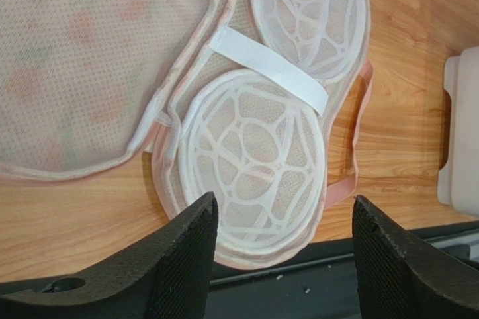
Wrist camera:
(1) Does the bag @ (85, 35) lie closer than 11 centimeters to the tips of the claw? (Y/N)
Solution: N
(2) Does the end effector need a leftward or rightward shift to align with the strap @ (231, 43)?
Solution: left
(3) The strap @ (231, 43): how far in front of the fingers, along the direction the hand points, in cm? Number only.
Solution: 19.5
